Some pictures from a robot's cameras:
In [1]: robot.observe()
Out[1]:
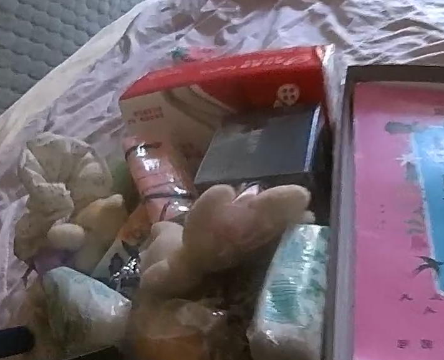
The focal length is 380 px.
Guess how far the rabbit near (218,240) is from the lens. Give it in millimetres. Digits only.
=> 199
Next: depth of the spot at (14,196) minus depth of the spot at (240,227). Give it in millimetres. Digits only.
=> 226
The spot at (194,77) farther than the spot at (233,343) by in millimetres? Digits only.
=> 122
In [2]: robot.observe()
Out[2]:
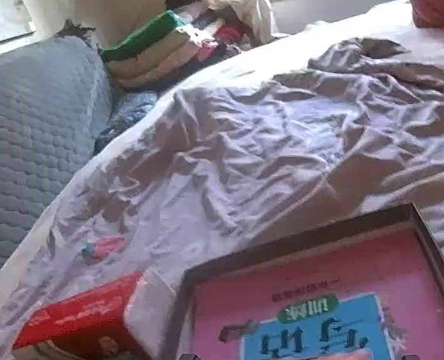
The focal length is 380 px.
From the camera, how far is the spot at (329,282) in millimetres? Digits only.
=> 304
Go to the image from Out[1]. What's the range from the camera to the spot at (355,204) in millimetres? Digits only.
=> 250
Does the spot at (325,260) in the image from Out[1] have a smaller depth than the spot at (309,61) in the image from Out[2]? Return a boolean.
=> True
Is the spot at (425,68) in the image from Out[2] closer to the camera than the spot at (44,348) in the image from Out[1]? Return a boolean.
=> False
